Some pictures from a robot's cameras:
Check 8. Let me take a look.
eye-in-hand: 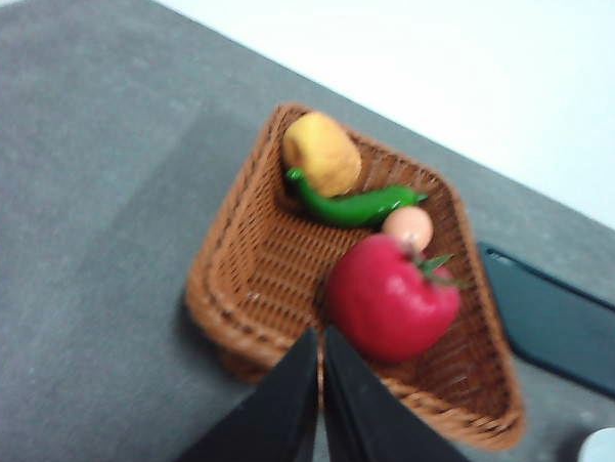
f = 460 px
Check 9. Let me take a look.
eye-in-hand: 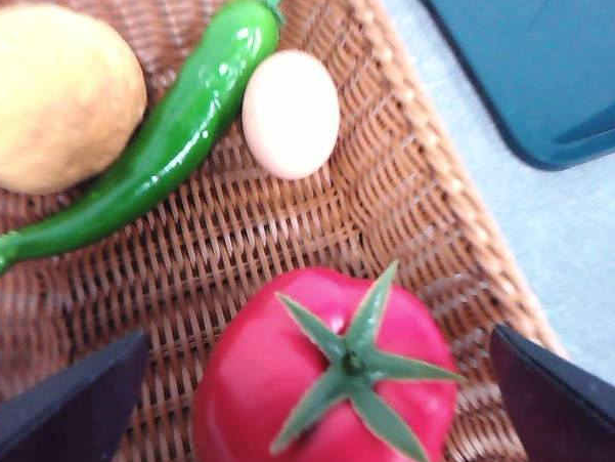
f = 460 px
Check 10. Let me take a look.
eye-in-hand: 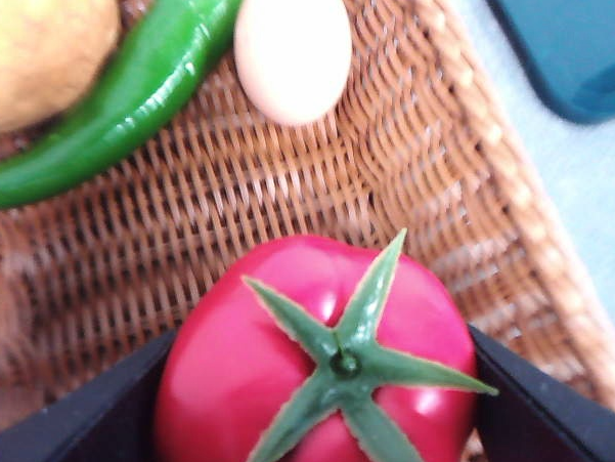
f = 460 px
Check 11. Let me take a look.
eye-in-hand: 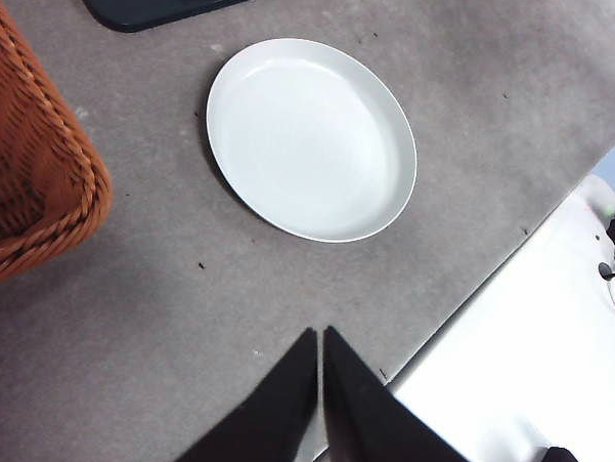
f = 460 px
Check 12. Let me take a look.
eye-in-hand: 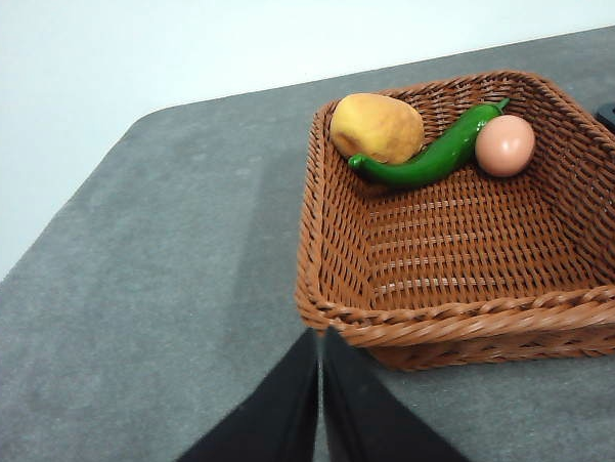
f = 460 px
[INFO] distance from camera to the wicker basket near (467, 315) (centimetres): 19
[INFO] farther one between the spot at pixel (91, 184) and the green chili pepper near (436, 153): spot at pixel (91, 184)
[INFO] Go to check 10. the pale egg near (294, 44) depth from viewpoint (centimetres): 16
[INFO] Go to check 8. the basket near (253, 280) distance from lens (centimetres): 32
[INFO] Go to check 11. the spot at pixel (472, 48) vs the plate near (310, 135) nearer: plate near (310, 135)
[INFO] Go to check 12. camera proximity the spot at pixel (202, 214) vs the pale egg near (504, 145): pale egg near (504, 145)
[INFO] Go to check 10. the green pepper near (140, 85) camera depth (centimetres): 17
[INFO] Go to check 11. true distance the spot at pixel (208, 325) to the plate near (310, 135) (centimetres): 18
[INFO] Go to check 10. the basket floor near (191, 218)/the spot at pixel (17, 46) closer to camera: spot at pixel (17, 46)
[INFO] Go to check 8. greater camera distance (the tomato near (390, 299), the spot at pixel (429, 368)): spot at pixel (429, 368)
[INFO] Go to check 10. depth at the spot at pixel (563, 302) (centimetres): 13
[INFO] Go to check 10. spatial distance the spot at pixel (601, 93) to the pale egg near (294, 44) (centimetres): 16
